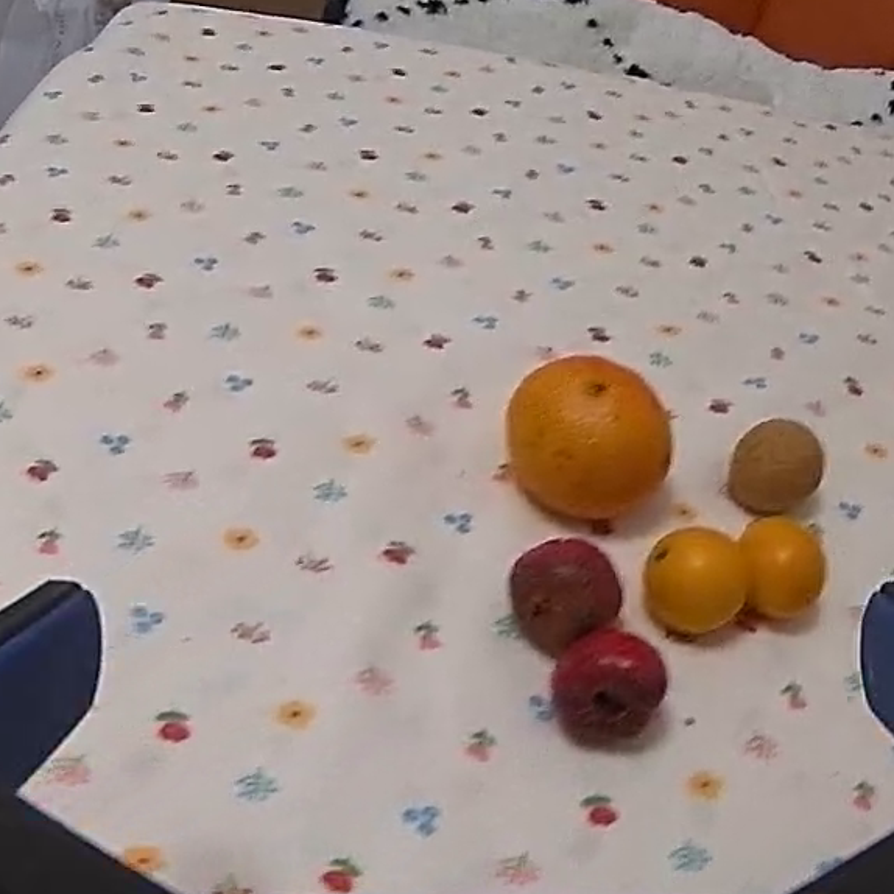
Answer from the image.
(1) Would a gripper starting at the left edge of the image have less or more risk of hitting the flower-print cloth at (x=200, y=354) than one at the right edge?
Solution: More
(2) Treating the picture as a map oriented with south at the top, which is further south: the large orange at (x=589, y=432) or the red fruit at (x=606, y=686)?
Solution: The large orange
(3) If y grows downward from the top of the photo, does the large orange at (x=589, y=432) have a smaller y than the red fruit at (x=606, y=686)?
Solution: Yes
(4) One statement says the red fruit at (x=606, y=686) is right of the image centre; another says it is left. Which should be rejected, the first or the second?
Solution: The second
